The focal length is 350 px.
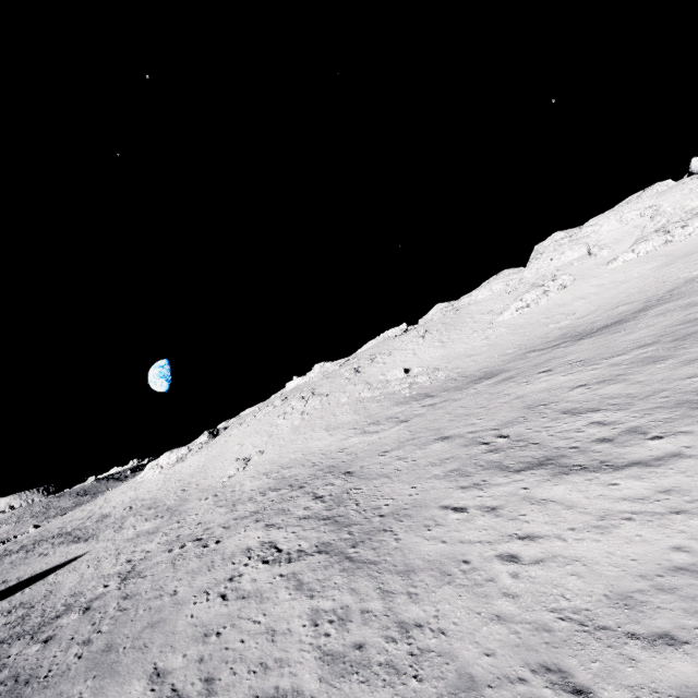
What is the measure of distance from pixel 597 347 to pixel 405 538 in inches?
852

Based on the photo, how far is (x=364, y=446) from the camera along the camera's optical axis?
27.5 metres

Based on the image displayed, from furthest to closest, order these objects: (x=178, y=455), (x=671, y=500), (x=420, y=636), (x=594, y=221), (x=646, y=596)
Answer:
(x=594, y=221), (x=178, y=455), (x=671, y=500), (x=420, y=636), (x=646, y=596)

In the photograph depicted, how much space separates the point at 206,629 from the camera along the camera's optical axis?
1250 cm

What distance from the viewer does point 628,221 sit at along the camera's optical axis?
56.4 metres

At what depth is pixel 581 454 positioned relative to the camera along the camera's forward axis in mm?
14156

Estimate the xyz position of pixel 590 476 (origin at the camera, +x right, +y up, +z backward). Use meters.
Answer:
(8.76, -4.60, -12.65)

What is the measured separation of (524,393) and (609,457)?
1028 centimetres

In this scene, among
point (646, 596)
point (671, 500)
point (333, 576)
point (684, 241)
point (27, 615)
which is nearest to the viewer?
point (646, 596)

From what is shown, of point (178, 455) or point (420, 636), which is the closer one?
point (420, 636)

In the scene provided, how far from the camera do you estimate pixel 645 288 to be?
37.8 m

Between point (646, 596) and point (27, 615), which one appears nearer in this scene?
point (646, 596)

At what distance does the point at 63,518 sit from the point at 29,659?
53.9m

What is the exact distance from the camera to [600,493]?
1160cm

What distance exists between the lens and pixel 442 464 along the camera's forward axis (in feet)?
60.0

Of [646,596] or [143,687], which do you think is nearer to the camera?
[646,596]

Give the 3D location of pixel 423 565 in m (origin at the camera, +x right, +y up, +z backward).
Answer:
(2.50, -7.24, -11.66)

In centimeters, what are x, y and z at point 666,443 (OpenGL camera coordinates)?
(1142, -339, -1254)

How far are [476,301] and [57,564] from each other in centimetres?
6633

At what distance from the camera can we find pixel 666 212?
49.0 meters

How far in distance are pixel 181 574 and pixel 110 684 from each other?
677cm

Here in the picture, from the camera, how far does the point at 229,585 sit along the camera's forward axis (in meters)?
15.0

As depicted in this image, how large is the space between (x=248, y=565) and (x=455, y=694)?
37.2ft
